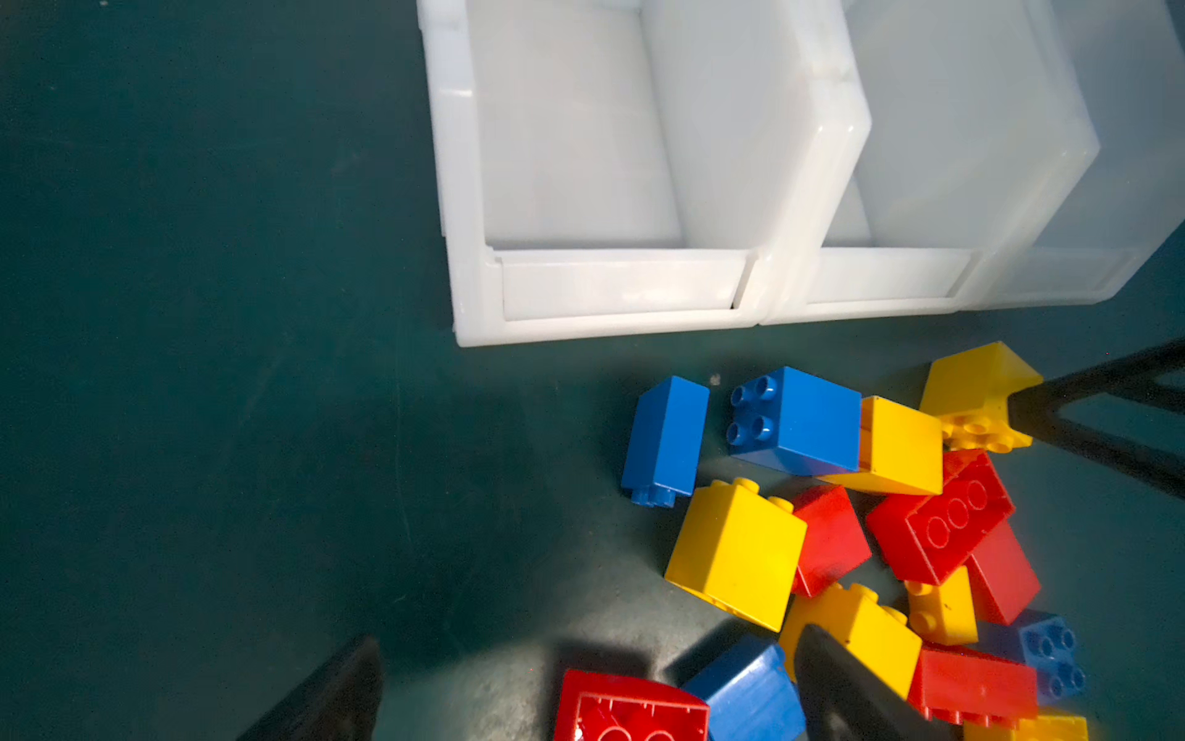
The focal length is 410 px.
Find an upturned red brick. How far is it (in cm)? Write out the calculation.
Location: (631, 706)
Opposite edges: (559, 706), (707, 706)
Span in pixels = 707 - 559 = 148 px
Physical span ≈ 5.0 cm
Distance = focal length · physical span / span in pixels = 410 · 5.0 / 148 = 13.9 cm
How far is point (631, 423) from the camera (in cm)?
17.5
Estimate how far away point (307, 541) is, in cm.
13.6
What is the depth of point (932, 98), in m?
0.197
